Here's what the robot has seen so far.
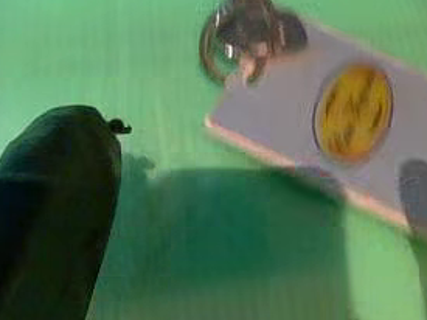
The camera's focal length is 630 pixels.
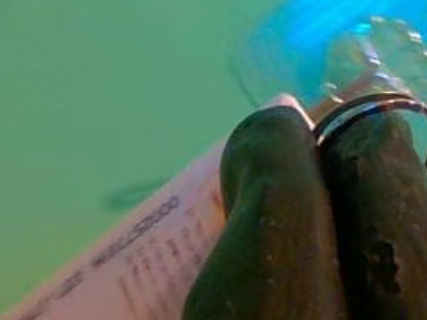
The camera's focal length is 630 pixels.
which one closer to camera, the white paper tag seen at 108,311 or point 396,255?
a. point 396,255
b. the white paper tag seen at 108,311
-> a
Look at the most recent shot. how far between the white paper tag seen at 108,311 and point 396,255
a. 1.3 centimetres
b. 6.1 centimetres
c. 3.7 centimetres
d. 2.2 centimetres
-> b
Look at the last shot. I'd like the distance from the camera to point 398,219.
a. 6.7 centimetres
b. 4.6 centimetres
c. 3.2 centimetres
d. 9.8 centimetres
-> a
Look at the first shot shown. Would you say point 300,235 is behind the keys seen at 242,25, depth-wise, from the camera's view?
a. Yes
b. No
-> b
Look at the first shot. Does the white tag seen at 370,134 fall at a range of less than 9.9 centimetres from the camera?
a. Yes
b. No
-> b
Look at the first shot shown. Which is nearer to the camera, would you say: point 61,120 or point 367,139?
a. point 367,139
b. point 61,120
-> b
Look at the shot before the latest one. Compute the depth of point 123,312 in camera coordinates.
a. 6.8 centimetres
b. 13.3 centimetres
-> b
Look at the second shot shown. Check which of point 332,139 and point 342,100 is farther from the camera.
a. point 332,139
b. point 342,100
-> b
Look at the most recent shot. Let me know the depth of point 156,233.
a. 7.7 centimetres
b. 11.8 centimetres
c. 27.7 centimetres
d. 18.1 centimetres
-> b
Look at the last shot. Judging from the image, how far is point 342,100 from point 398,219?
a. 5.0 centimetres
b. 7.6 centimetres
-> a
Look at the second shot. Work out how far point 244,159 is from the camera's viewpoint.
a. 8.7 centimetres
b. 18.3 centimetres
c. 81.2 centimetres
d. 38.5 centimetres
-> a
